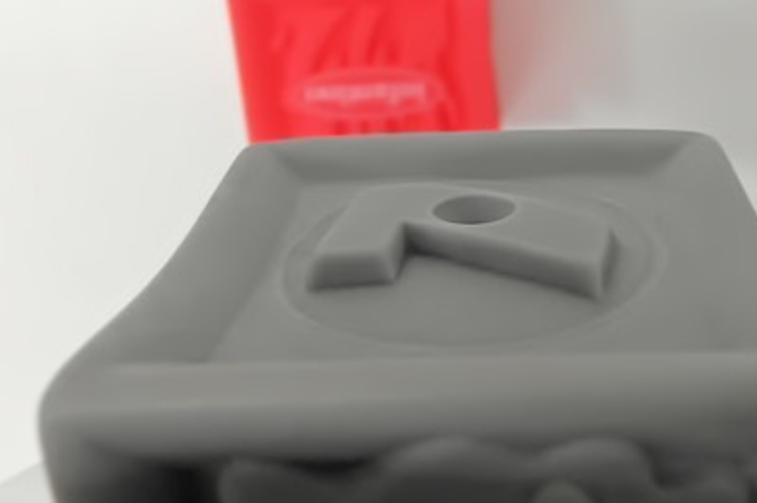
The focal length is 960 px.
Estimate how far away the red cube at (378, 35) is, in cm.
20.3
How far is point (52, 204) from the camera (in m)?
0.271
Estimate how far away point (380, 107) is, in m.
0.208
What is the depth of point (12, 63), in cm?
26.0
